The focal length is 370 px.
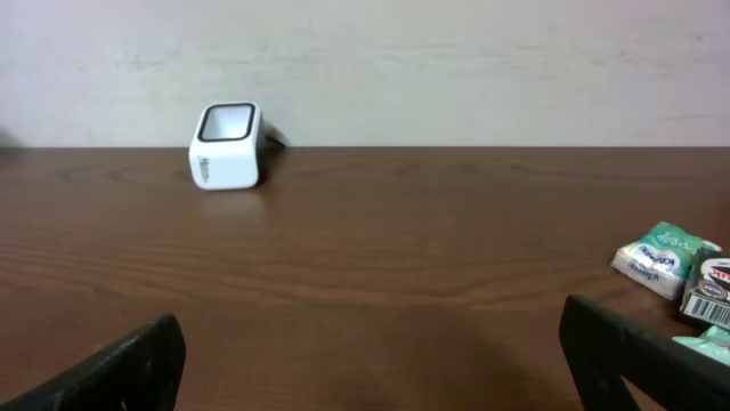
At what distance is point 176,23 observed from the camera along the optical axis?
20.84 inches

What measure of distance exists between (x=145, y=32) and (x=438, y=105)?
0.446m

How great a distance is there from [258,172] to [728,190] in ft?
1.957

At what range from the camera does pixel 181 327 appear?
0.974 feet

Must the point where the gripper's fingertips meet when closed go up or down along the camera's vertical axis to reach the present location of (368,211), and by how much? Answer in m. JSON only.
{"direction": "up", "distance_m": 0.025}

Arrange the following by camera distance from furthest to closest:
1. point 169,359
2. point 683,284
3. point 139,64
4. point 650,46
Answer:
point 139,64, point 650,46, point 683,284, point 169,359

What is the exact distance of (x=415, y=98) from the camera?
550 millimetres

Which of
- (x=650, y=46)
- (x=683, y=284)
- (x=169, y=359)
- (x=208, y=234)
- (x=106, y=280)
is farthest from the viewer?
(x=650, y=46)

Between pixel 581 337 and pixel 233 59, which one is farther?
pixel 233 59

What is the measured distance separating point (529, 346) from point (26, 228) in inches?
22.03

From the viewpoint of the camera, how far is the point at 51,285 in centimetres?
35.3

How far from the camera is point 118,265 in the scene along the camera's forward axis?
0.376 metres

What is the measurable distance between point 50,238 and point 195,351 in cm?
27.6

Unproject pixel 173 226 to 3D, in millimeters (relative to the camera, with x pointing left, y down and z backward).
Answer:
(220, 27, -432)

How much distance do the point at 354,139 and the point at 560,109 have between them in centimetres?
31.1

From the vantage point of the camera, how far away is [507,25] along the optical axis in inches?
19.22

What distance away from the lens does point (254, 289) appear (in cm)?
34.2

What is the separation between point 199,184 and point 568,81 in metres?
0.529

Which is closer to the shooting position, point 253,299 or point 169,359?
point 169,359

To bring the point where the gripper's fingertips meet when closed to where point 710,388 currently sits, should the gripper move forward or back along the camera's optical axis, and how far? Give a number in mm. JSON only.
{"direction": "back", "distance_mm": 38}

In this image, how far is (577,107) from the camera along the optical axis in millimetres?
537

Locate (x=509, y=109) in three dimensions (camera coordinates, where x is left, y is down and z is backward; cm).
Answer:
(-21.9, -14.1, -54.6)

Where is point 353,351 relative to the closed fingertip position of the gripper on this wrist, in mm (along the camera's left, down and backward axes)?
(6, 78, -189)

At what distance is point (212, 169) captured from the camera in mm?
476

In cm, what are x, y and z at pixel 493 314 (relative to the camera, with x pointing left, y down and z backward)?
(-11.0, 9.3, -30.9)

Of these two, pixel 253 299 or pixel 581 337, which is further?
pixel 253 299

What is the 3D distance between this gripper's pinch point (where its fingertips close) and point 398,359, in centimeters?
20.1
